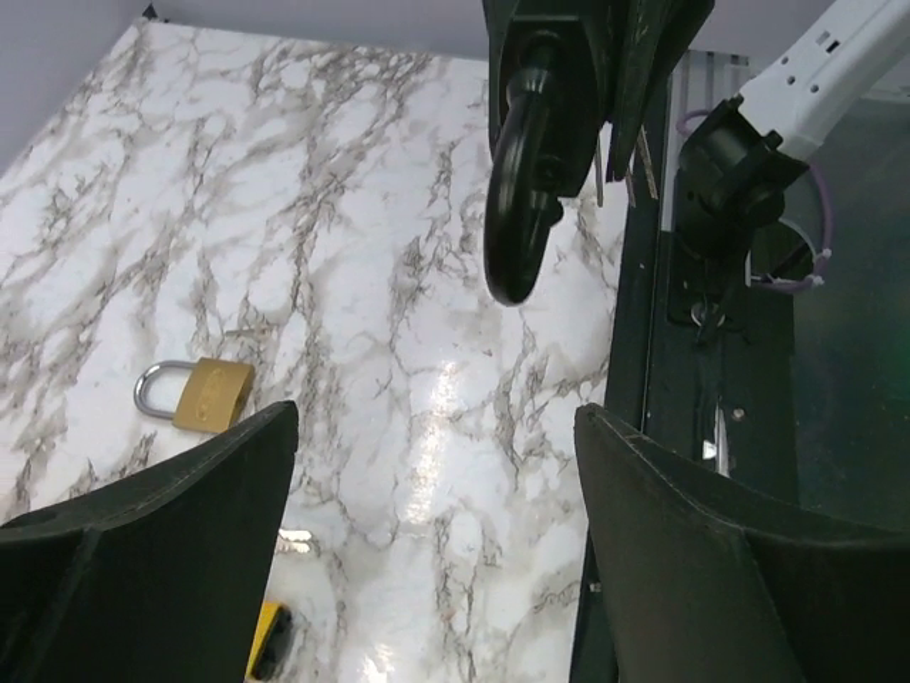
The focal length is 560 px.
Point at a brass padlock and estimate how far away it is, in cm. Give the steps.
Pixel: (216, 392)
Edges: (187, 428), (196, 362)
Size in the image = √((196 − 187)² + (428 − 362)²) = 67 px
True size ≈ 6.0 cm
Distance = focal length × true size / size in the image = 560 × 6.0 / 67 = 50.1 cm
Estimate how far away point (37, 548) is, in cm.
5.9
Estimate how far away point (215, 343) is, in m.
0.522
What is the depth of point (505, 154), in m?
0.117
